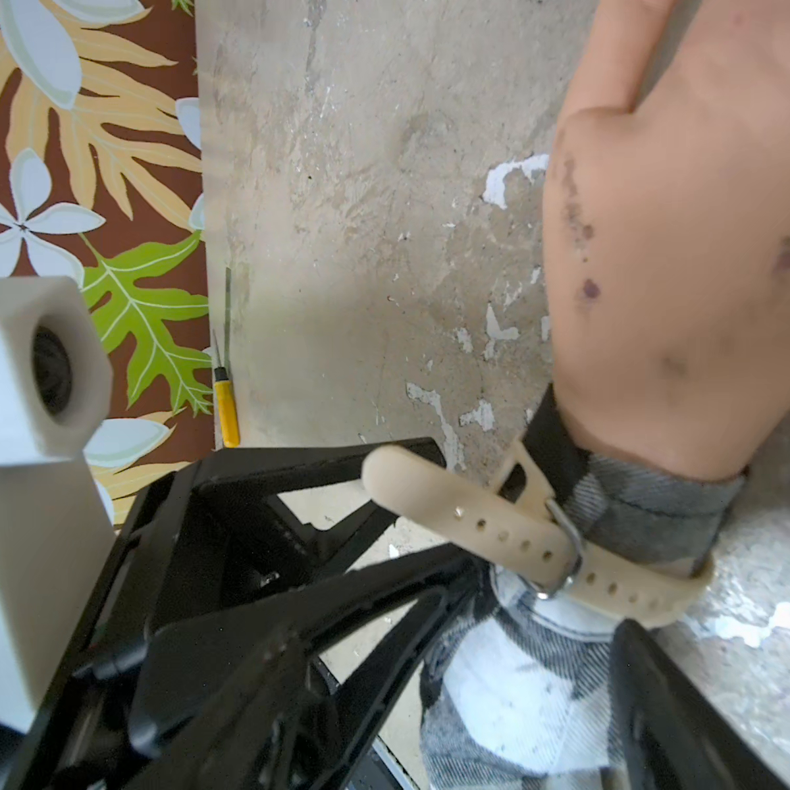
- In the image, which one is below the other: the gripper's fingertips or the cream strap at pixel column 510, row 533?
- The gripper's fingertips
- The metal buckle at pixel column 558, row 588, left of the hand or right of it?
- Right
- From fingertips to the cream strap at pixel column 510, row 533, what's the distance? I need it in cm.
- 2.5 cm
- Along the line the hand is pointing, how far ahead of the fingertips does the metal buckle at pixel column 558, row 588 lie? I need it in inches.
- 0.4 in
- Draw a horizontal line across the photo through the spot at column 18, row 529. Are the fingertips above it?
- No
